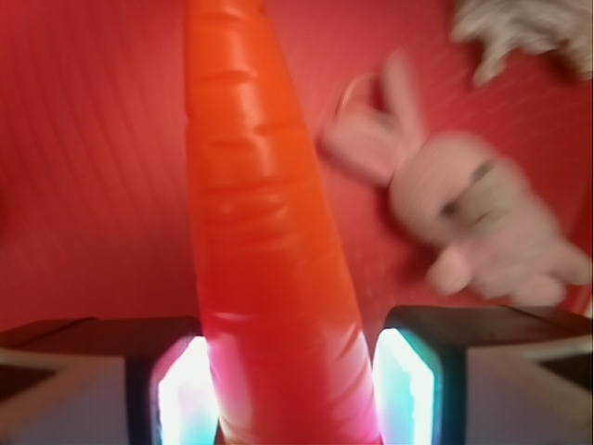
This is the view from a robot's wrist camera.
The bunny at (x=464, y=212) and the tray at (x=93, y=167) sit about 138 mm from each other.
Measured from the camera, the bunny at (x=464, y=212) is 106 mm away.
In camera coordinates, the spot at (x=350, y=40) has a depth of 117 mm.
